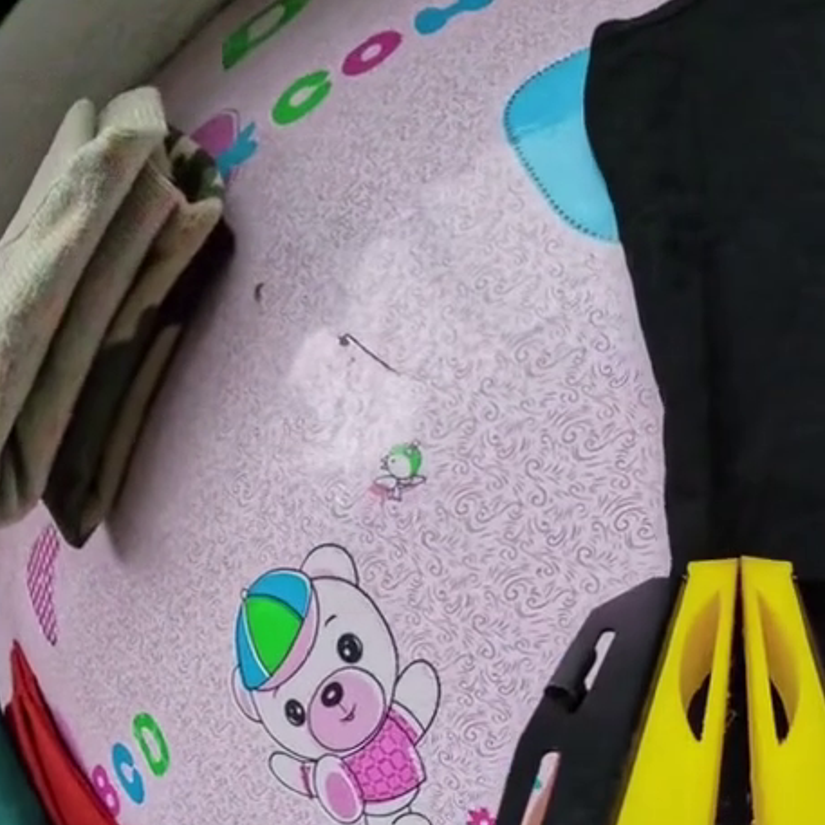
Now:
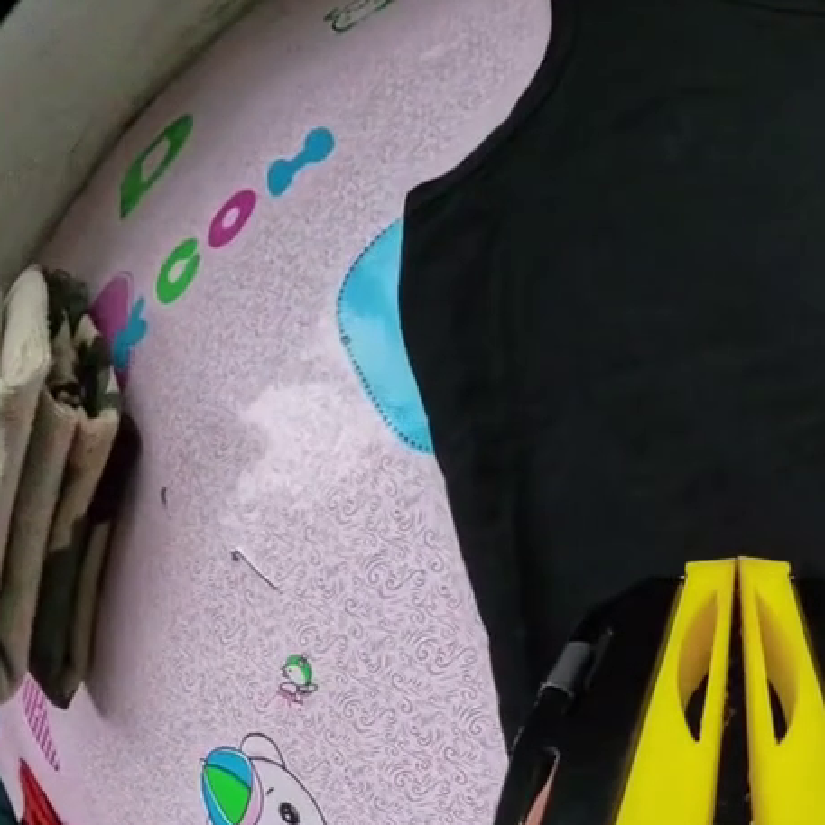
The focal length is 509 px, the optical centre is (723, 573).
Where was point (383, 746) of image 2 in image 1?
[500, 547]
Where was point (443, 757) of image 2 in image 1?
[574, 559]
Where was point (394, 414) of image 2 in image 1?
[567, 203]
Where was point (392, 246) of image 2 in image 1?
[574, 67]
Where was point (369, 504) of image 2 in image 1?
[527, 283]
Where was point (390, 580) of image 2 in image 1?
[542, 358]
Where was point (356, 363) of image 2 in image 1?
[525, 159]
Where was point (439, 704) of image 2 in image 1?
[581, 495]
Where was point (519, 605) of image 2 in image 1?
[697, 382]
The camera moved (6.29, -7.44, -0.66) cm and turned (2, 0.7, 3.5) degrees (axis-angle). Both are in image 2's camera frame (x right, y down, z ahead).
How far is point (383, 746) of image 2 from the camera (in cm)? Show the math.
Same point in image 1: (500, 547)
Lens distortion: too large to triangulate
Depth ≈ 18.8 cm
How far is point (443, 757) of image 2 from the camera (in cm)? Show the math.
Same point in image 1: (574, 559)
Lens distortion: too large to triangulate
Depth ≈ 19.1 cm
